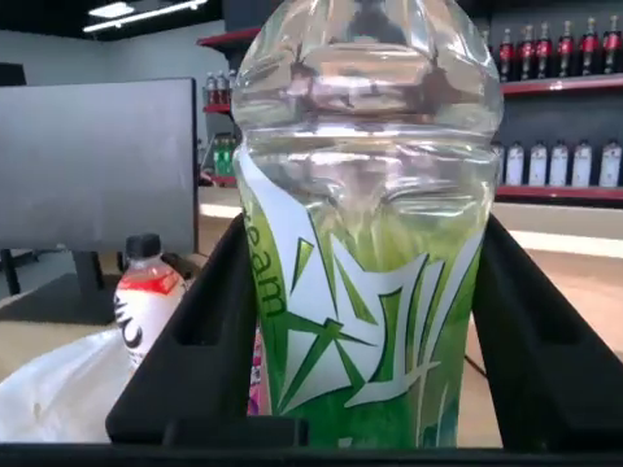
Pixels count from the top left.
Which is nearer to the camera, would you say: the spot at pixel (558,147) or the spot at pixel (377,280)? Answer in a sentence.
Answer: Between the spot at pixel (558,147) and the spot at pixel (377,280), the one that comes first in depth is the spot at pixel (377,280).
How far off is the spot at pixel (554,271) from whoever took this picture? Give it in centimeters. Answer in a sentence.
Answer: The estimated depth of the spot at pixel (554,271) from the camera is 52.2 cm.
Depth of the spot at pixel (197,417) from the viewer? Give it in centimeters. Answer in a sentence.
Answer: Looking through the camera, the spot at pixel (197,417) is about 6.6 cm away.
What is the depth value of the spot at pixel (621,238)? Give it in centimeters. Answer in a sentence.
Answer: The spot at pixel (621,238) appears at a camera distance of 39.4 cm.
